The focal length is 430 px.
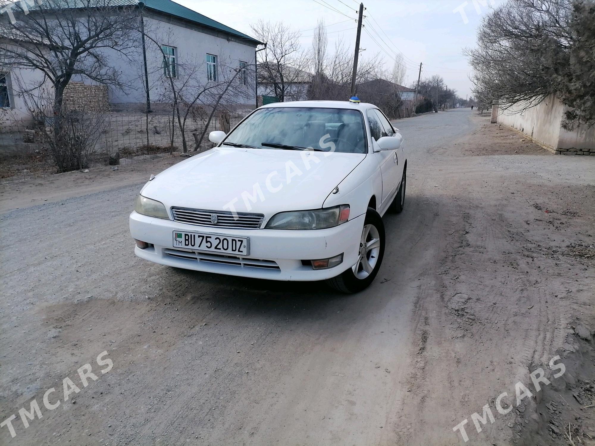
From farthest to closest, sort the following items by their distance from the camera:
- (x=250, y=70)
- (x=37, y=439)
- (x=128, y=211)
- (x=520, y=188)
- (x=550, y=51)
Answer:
(x=250, y=70), (x=550, y=51), (x=520, y=188), (x=128, y=211), (x=37, y=439)

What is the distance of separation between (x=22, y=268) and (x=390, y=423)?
3680 mm

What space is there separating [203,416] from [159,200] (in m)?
1.73

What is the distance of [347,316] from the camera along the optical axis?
3.33 meters

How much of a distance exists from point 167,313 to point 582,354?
299cm

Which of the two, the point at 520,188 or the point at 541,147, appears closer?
the point at 520,188

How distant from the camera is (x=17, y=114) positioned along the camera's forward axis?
50.8 ft

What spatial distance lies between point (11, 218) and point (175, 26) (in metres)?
21.0

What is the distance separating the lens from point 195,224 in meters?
3.19

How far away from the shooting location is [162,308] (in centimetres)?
341

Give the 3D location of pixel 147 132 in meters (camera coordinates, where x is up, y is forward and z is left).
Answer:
(2.59, 12.18, 4.31)

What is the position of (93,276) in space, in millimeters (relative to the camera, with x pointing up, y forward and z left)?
(-492, 3939, 1886)

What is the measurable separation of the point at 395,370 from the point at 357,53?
85.1 ft

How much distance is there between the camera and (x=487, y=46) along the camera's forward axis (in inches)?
616

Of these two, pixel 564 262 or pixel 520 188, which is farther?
pixel 520 188

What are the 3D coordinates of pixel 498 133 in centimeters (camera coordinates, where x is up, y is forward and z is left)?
(451, 2152, -1018)

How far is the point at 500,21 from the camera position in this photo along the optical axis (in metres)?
14.3

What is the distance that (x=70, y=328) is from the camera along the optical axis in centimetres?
309

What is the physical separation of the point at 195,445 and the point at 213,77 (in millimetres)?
28032

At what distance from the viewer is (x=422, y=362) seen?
2.75m

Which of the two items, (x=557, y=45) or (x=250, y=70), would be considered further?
(x=250, y=70)

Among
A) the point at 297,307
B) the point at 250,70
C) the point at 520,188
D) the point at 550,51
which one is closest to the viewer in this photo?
the point at 297,307

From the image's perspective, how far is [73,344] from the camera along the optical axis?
2904mm
